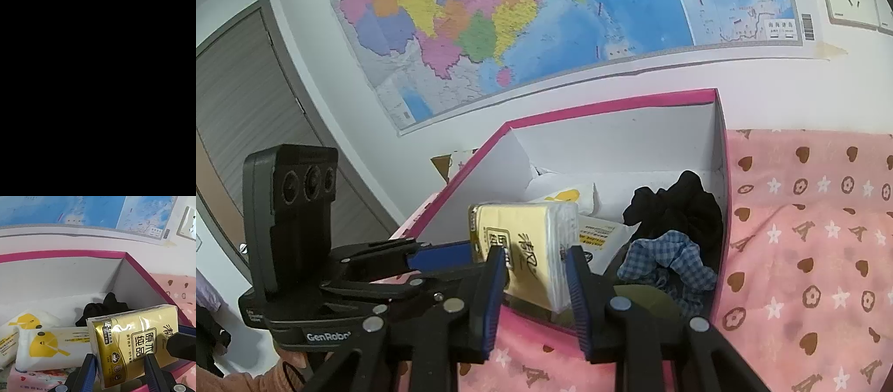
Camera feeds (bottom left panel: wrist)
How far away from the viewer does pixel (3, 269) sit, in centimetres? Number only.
22.3

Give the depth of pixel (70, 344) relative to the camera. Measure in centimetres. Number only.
18.2

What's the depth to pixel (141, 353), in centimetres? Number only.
11.0

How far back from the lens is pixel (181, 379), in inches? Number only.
8.2

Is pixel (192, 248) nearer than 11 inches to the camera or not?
no

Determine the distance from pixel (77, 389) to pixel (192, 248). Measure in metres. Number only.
0.454

